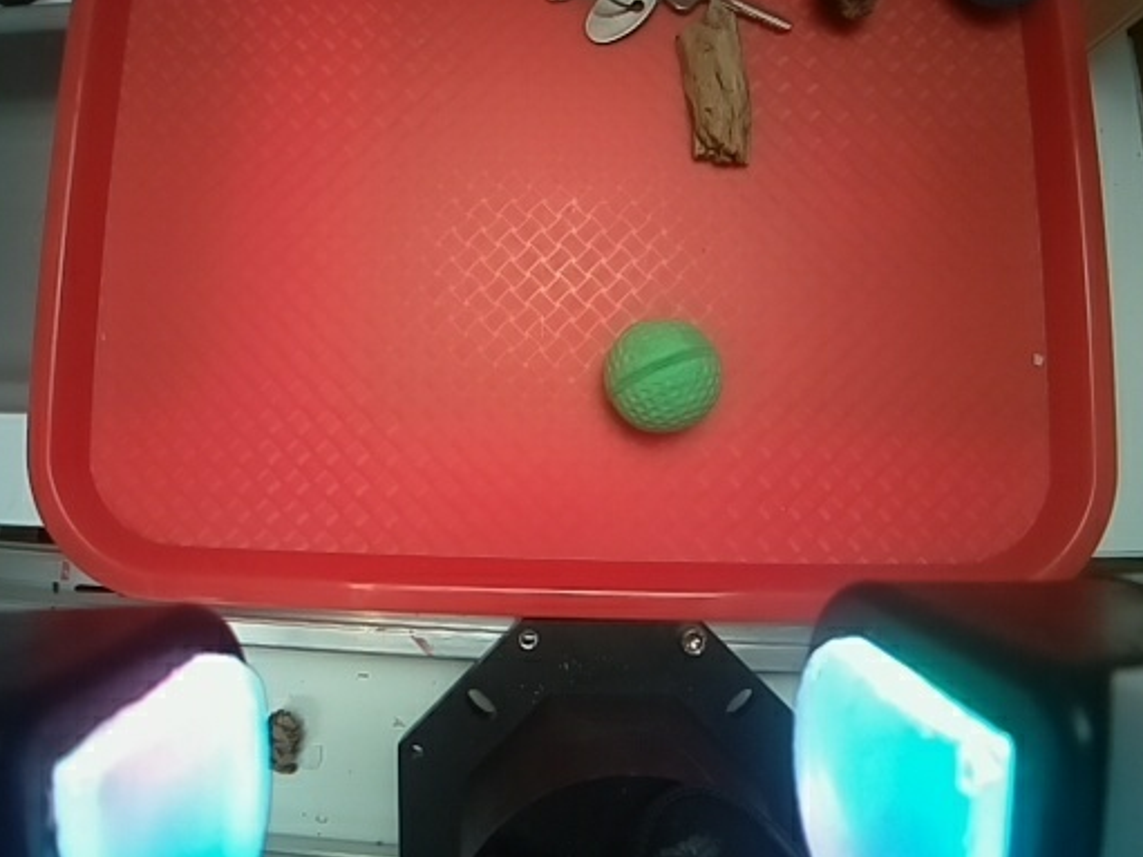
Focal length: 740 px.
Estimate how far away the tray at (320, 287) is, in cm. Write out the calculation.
True size ≈ 42.2 cm
Opposite edges: (45, 233), (1101, 233)
Size in pixels = 1101 - 45 = 1056 px
Distance from the camera = focal length × true size / size in pixels = 740 × 42.2 / 1056 = 29.6 cm
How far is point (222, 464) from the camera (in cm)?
29.0
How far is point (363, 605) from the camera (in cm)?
27.6
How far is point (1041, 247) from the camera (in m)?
0.291
